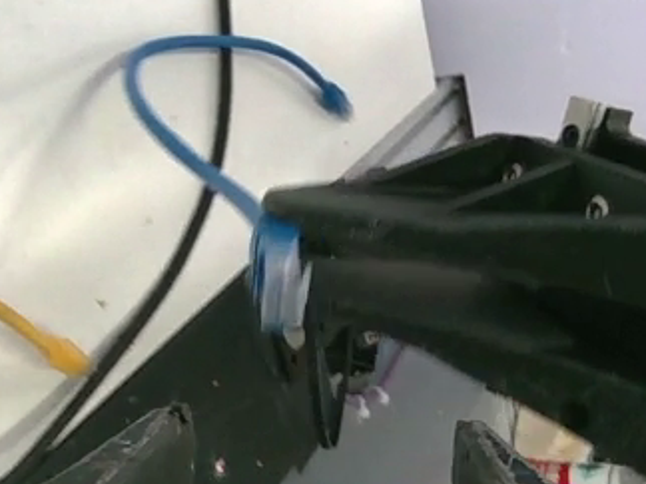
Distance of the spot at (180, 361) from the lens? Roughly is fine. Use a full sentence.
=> The range from the camera to the spot at (180, 361) is 43 cm.
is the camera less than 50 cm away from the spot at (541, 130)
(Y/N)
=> N
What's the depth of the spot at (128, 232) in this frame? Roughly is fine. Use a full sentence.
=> The spot at (128, 232) appears at a camera distance of 41 cm.
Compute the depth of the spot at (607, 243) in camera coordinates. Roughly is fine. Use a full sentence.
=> The spot at (607, 243) sits 18 cm from the camera.
